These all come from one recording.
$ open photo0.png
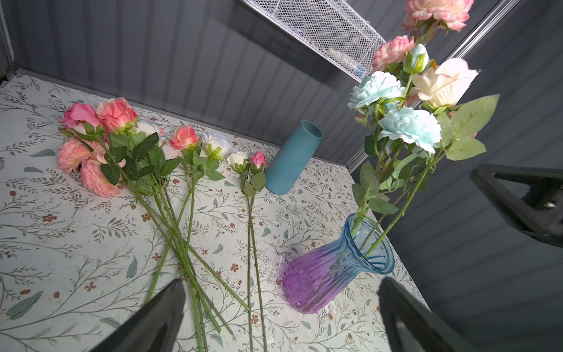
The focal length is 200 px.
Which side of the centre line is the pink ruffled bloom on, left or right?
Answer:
Right.
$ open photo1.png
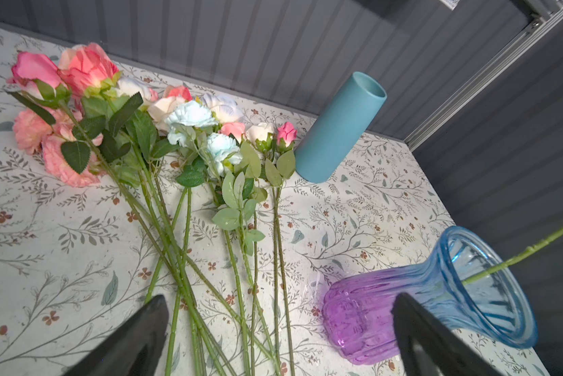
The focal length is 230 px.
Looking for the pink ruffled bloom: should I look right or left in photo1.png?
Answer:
Left.
